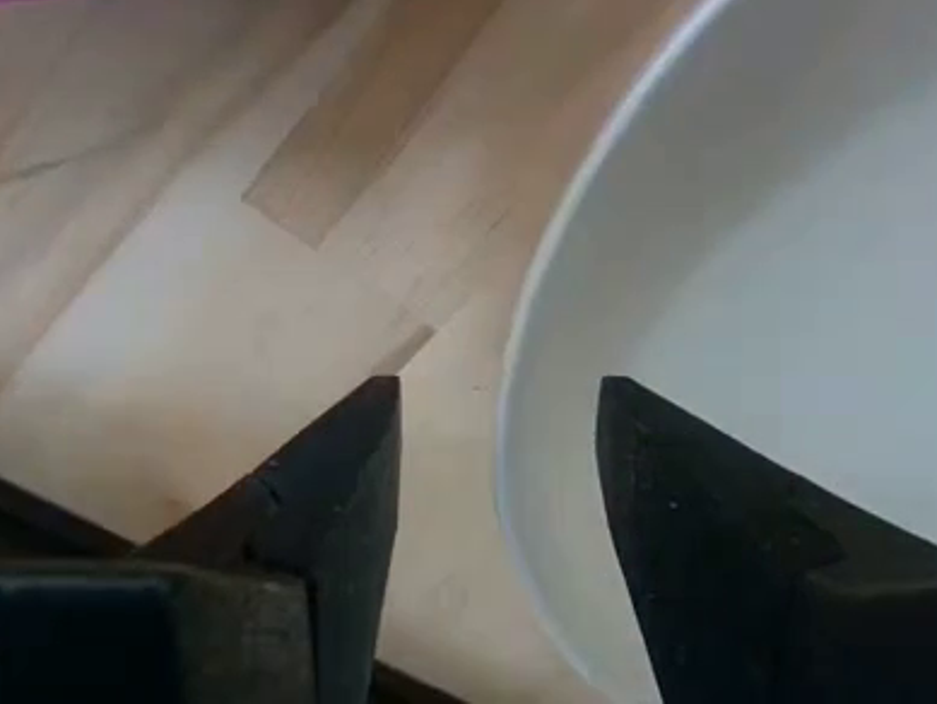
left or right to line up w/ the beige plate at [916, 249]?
right

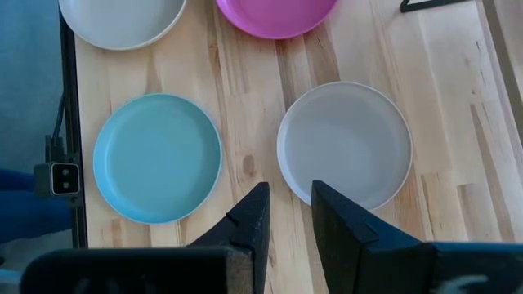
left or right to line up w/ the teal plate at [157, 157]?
left

